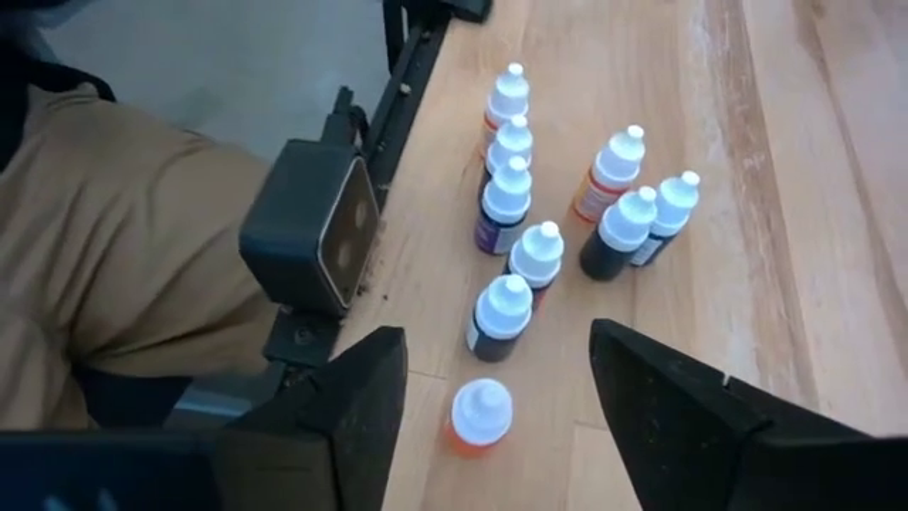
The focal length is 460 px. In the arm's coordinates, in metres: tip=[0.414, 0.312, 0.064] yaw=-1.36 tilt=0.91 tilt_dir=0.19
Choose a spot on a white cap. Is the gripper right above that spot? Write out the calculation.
White cap: at (484, 403)
Spot straight below the gripper: (492, 365)
Error right in the image: about -0.003 m
Error up in the image: about -0.010 m
Image right, in the arm's axes = (cos(yaw), sin(yaw)) = (cos(-1.36), sin(-1.36)) = (0.209, -0.978)
Image up, in the arm's axes = (-sin(yaw), cos(yaw)) = (0.978, 0.209)
Move = error right * image right + error up * image up = -0.003 * (0.209, -0.978) + (-0.010) * (0.978, 0.209) = (-0.010, 0.001) m
Goal = tip + move = (0.414, 0.312) + (-0.010, 0.001) = (0.404, 0.313) m
Distance to move = sqrt((-0.010)^2 + 0.001^2) = 0.010 m
Lined up (within 0.02 m)? 0.010 < 0.02, so yes
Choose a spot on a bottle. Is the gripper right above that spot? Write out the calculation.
Bottle: at (678, 196)
Spot straight below the gripper: (492, 365)
Error right in the image: about 0.070 m
Error up in the image: about 0.066 m
Image right, in the arm's axes = (cos(yaw), sin(yaw)) = (cos(-1.36), sin(-1.36)) = (0.209, -0.978)
Image up, in the arm's axes = (-sin(yaw), cos(yaw)) = (0.978, 0.209)
Move = error right * image right + error up * image up = 0.070 * (0.209, -0.978) + 0.066 * (0.978, 0.209) = (0.079, -0.055) m
Goal = tip + move = (0.414, 0.312) + (0.079, -0.055) = (0.493, 0.257) m
Distance to move = sqrt(0.079^2 + (-0.055)^2) = 0.096 m
Lined up (within 0.02 m)? 0.096 >= 0.02, so no
